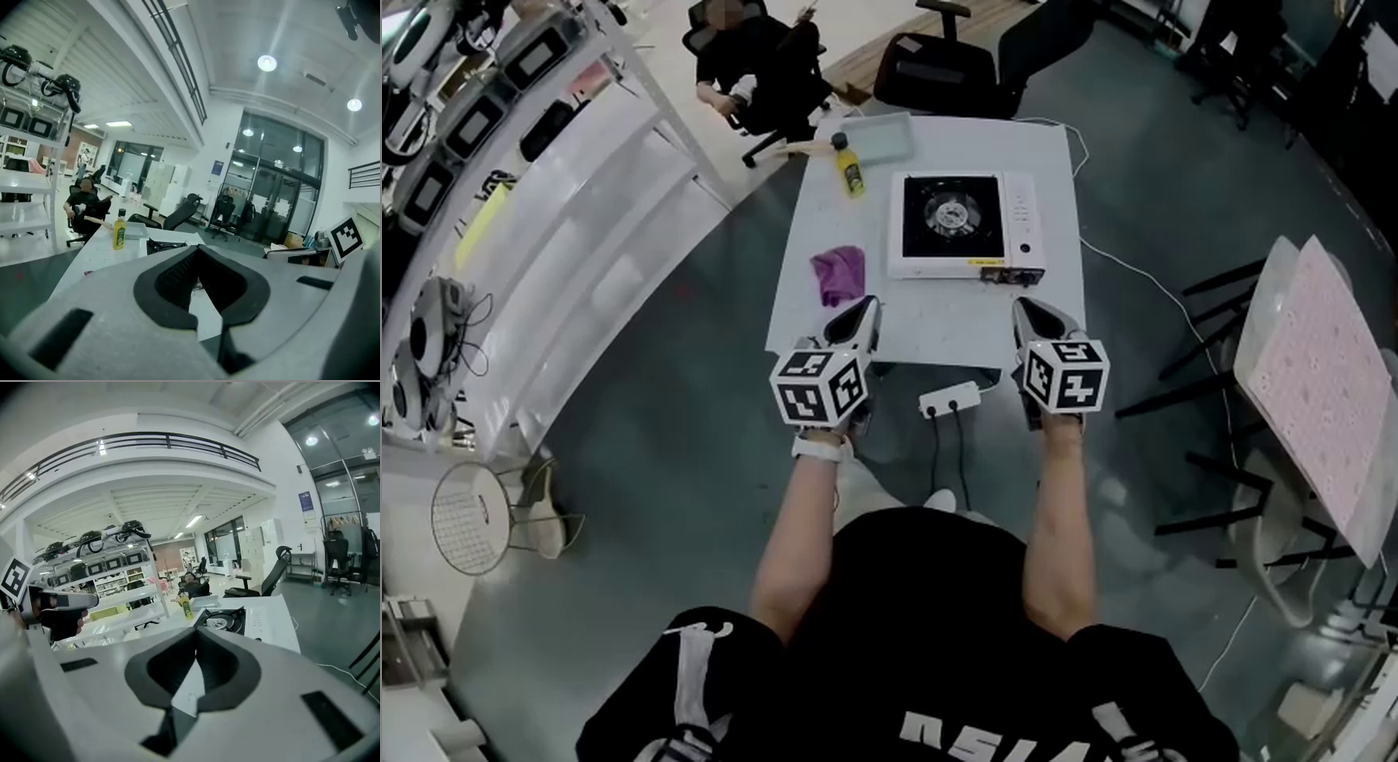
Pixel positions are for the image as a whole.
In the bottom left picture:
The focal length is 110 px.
Query: Along the viewing direction, how far away is the stove @ (227, 619)?
Result: 0.43 m
Query: Estimate depth: the spot at pixel (261, 525).
Result: 2.67 m
Query: Depth of the spot at pixel (170, 505) from the viewer?
Result: 2.86 m
Query: What is the distance between the spot at pixel (133, 583) and the stove @ (227, 619), measured point to point?
Result: 2.04 m
Query: Tell me the distance between the camera and the spot at pixel (242, 485).
Result: 1.79 m
Query: I'd like the distance from the camera to the spot at pixel (133, 583).
Result: 2.04 m
Query: Depth reading at the spot at pixel (252, 575)?
Result: 3.27 m
